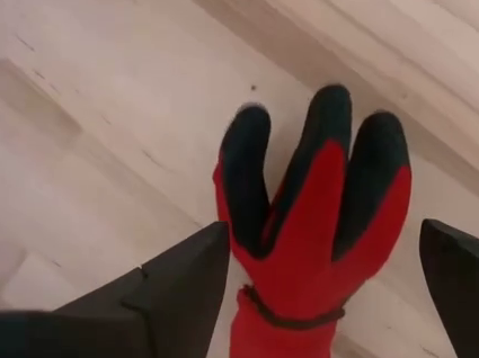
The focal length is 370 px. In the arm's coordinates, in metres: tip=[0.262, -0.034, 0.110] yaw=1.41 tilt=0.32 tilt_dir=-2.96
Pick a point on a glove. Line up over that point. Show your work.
Glove: at (322, 239)
Spot straight below the gripper: (329, 209)
Offset right in the image ≈ -0.003 m
Offset up in the image ≈ -0.014 m
Image right, in the arm's axes = (cos(yaw), sin(yaw)) = (cos(1.41), sin(1.41)) = (0.160, 0.987)
Image up, in the arm's axes = (-sin(yaw), cos(yaw)) = (-0.987, 0.160)
Move = offset right × image right + offset up × image up = -0.003 × (0.160, 0.987) + (-0.014) × (-0.987, 0.160) = (0.013, -0.005) m
New position = tip + move = (0.262, -0.034) + (0.013, -0.005) = (0.275, -0.039) m
Distance to move = √(0.013² + (-0.005)²) = 0.014 m
Already lined up (within 0.02 m)? 0.014 < 0.02, so yes
